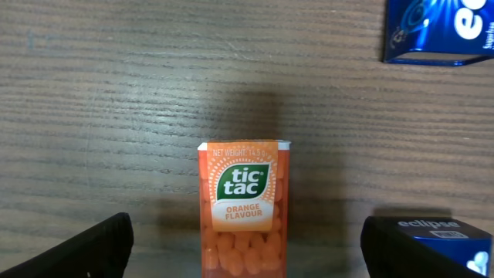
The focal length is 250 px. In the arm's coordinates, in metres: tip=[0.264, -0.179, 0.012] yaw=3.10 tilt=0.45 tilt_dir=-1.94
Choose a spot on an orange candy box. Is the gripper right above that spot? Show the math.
Orange candy box: at (245, 212)
Going straight down, the gripper lands at: (240, 226)
Error right in the picture ≈ 0.002 m
Error up in the picture ≈ 0.005 m
Picture right, in the arm's axes = (cos(yaw), sin(yaw)) = (cos(3.10), sin(3.10)) = (-0.999, 0.042)
Picture up, in the arm's axes = (-sin(yaw), cos(yaw)) = (-0.042, -0.999)
Move = error right × picture right + error up × picture up = 0.002 × (-0.999, 0.042) + 0.005 × (-0.042, -0.999) = (-0.002, -0.005) m
Target = tip + move = (0.264, -0.179) + (-0.002, -0.005) = (0.262, -0.184) m
Length of the move = √((-0.002)² + (-0.005)²) = 0.005 m
Lined up (within 0.02 m)? 0.005 < 0.02, so yes
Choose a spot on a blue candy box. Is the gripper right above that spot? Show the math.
Blue candy box: at (440, 232)
Going straight down, the gripper lands at: (240, 226)
Error right in the picture ≈ 0.083 m
Error up in the picture ≈ -0.004 m
Picture right, in the arm's axes = (cos(yaw), sin(yaw)) = (cos(3.10), sin(3.10)) = (-0.999, 0.042)
Picture up, in the arm's axes = (-sin(yaw), cos(yaw)) = (-0.042, -0.999)
Move = error right × picture right + error up × picture up = 0.083 × (-0.999, 0.042) + (-0.004) × (-0.042, -0.999) = (-0.083, 0.007) m
Target = tip + move = (0.264, -0.179) + (-0.083, 0.007) = (0.181, -0.172) m
Length of the move = √((-0.083)² + 0.007²) = 0.083 m
Lined up (within 0.02 m)? 0.083 ≥ 0.02, so no
